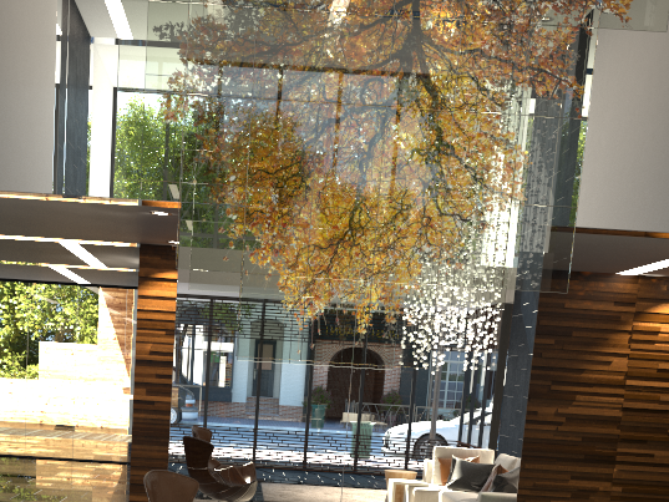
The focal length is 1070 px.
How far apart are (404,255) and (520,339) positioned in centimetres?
150

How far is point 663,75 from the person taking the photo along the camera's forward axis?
29.6ft

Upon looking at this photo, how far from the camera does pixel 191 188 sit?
7733 mm

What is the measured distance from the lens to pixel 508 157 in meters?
7.93

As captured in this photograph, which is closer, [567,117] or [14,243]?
[567,117]

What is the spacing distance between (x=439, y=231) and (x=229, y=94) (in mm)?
1681

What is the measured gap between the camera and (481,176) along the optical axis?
25.9 ft

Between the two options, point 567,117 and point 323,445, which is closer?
point 567,117

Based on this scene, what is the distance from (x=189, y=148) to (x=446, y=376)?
8.67 feet

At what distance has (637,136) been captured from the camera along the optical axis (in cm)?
898

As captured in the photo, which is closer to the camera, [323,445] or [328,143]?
[328,143]

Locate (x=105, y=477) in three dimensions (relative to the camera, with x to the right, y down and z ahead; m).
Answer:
(-3.19, 3.03, 14.74)

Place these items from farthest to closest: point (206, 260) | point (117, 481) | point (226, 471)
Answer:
point (117, 481), point (226, 471), point (206, 260)

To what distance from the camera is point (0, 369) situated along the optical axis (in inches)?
680

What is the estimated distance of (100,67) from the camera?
8.70m

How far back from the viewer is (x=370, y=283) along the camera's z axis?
7766 mm

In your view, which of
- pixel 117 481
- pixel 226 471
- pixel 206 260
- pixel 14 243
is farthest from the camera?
pixel 117 481

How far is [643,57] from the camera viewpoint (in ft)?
29.6

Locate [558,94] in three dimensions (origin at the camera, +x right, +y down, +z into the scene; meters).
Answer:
(1.48, -0.97, 8.00)

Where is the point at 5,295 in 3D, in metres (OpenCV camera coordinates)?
(-5.24, 0.63, 17.41)

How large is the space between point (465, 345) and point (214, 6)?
3.04 metres

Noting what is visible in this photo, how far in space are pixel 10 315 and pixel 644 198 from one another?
11377mm

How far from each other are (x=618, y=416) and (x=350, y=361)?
505 cm
